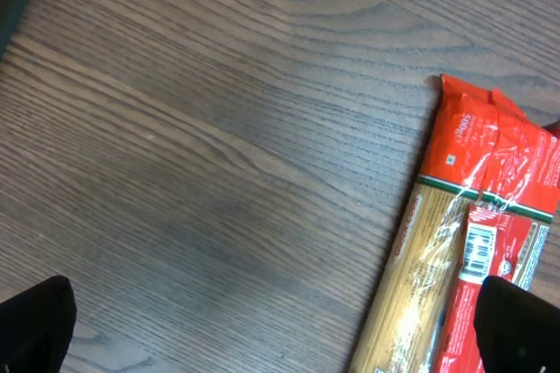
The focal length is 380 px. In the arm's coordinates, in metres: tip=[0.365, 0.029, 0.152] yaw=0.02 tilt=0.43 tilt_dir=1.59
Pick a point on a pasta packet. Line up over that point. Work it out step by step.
Pasta packet: at (495, 158)
Spot straight below the gripper: (268, 209)
Gap right in the picture ≈ 0.130 m
Gap up in the picture ≈ 0.035 m
Picture right, in the arm's axes = (cos(yaw), sin(yaw)) = (cos(0.02), sin(0.02)) = (1.000, 0.020)
Picture up, in the arm's axes = (-sin(yaw), cos(yaw)) = (-0.020, 1.000)
Move = gap right * picture right + gap up * picture up = 0.130 * (1.000, 0.020) + 0.035 * (-0.020, 1.000) = (0.129, 0.038) m
Goal = tip + move = (0.365, 0.029) + (0.129, 0.038) = (0.494, 0.067) m
Length of the move = sqrt(0.129^2 + 0.038^2) = 0.134 m
Lined up to begin with (within 0.02 m)? 0.134 >= 0.02, so no
